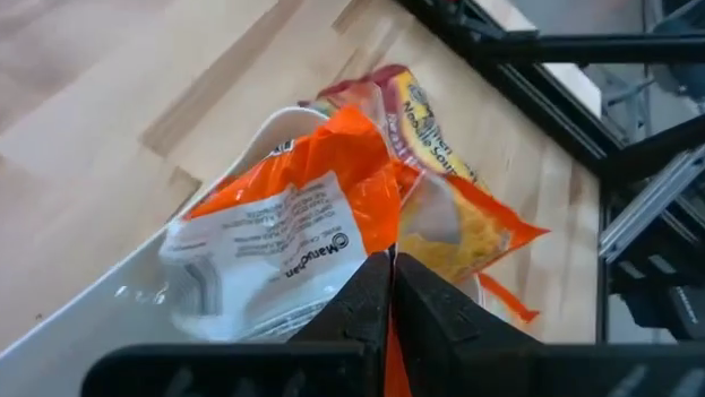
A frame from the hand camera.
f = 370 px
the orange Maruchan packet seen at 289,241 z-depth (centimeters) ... 12.4
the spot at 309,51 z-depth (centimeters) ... 29.5
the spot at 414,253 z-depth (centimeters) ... 15.5
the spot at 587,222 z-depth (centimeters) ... 40.4
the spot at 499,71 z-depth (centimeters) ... 39.5
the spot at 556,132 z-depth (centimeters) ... 42.1
